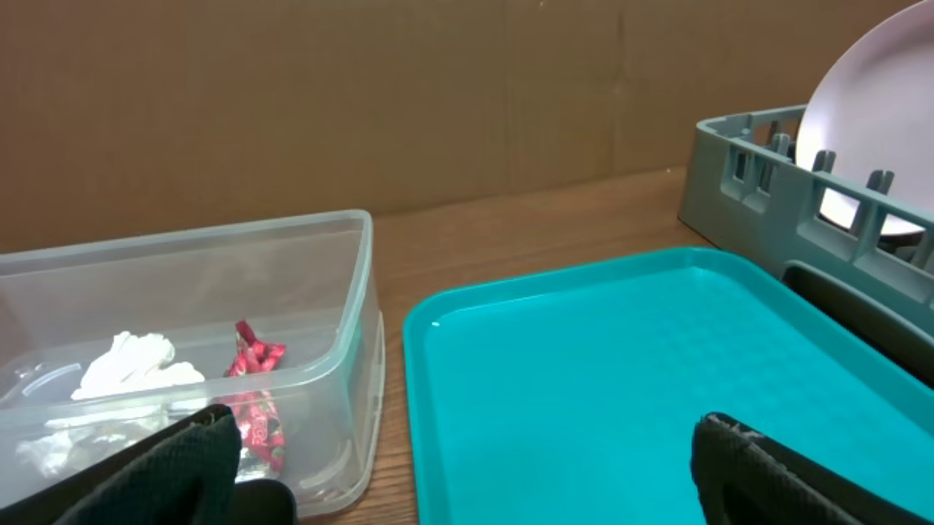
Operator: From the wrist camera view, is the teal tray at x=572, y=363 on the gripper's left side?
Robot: no
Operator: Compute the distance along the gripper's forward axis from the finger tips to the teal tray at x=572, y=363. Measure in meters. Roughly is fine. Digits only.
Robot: 0.21
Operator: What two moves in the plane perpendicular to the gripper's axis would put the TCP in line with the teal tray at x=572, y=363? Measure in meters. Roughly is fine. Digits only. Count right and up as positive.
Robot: 0.08, -0.14
